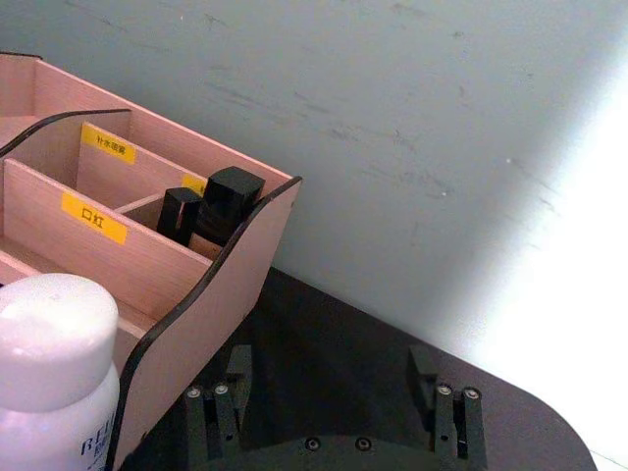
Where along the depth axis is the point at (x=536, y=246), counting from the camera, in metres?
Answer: The point at (x=536, y=246) sits about 0.373 m away.
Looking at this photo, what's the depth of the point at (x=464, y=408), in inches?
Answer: Somewhere near 5.0 in.
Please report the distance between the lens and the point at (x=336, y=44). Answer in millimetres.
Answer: 360 mm from the camera.
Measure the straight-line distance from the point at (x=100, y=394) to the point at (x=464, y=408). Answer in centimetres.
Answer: It comes to 12.0 cm.
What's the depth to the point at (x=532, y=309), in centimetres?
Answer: 39.5 cm from the camera.
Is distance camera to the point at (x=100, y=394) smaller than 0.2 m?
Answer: Yes
